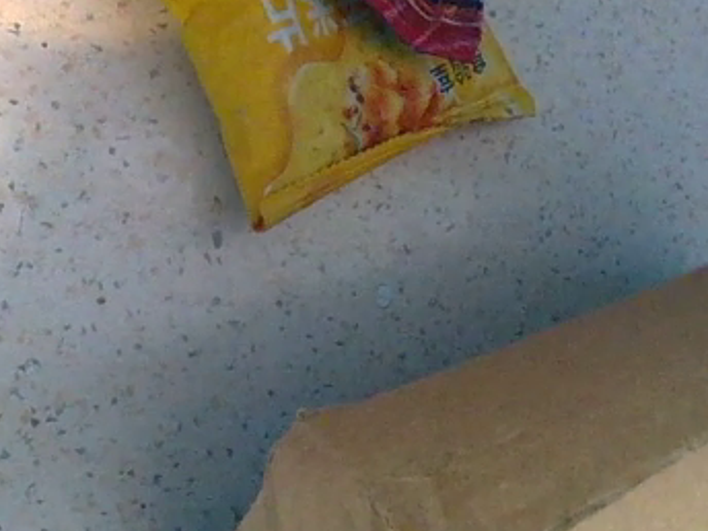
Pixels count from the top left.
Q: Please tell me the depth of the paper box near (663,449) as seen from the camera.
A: 4.0 inches.
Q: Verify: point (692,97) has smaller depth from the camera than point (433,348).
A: No.
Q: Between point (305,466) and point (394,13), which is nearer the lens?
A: Point (305,466).
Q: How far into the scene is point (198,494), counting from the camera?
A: 9.9 inches.
